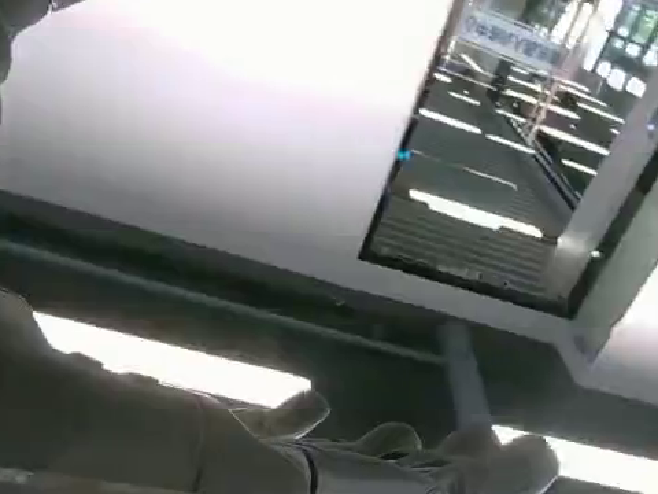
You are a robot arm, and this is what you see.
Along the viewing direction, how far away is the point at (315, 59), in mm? 2609 millimeters
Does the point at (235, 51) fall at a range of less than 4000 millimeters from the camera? Yep
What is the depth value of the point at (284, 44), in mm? 2589 millimeters
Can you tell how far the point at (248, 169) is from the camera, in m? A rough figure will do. 2.87 meters
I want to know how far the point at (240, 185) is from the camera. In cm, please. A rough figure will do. 291 centimeters
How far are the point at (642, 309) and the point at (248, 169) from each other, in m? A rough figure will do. 2.09 meters
